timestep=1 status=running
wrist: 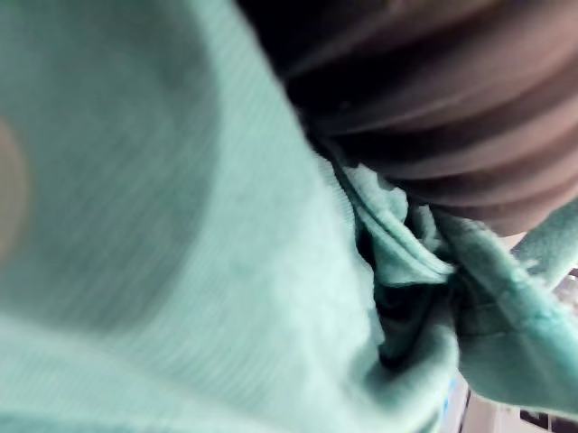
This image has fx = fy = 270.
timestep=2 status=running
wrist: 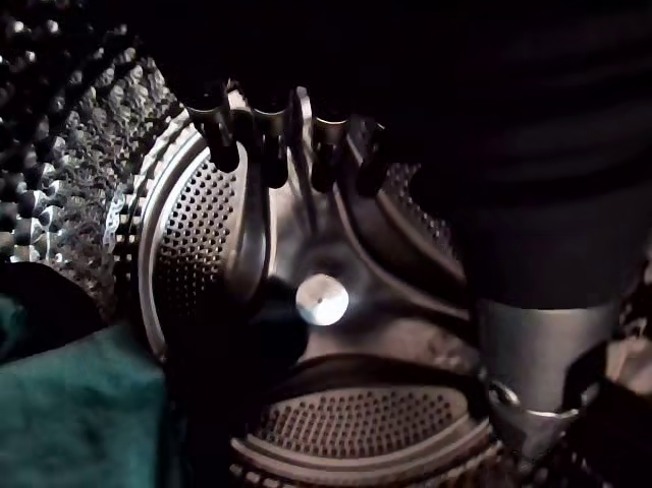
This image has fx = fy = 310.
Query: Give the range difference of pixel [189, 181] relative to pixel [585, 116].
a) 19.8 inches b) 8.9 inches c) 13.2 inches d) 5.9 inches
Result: c
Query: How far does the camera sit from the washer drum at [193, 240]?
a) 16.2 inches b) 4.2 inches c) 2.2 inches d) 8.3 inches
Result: a
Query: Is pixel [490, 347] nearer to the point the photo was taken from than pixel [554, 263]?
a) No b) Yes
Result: a
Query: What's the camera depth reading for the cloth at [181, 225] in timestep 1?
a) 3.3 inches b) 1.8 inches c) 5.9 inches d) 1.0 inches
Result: b
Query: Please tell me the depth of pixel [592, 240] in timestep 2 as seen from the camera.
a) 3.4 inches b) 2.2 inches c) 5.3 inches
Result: a
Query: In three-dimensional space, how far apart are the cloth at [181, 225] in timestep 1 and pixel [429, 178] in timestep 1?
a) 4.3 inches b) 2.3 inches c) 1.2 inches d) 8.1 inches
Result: b
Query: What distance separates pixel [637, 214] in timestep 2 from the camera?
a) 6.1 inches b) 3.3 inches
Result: b
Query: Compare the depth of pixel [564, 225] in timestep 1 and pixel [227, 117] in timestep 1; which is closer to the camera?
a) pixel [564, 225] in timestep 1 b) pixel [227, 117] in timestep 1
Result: b
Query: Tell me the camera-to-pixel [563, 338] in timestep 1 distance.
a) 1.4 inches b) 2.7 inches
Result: b
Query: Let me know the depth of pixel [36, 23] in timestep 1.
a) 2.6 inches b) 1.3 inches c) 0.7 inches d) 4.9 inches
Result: b
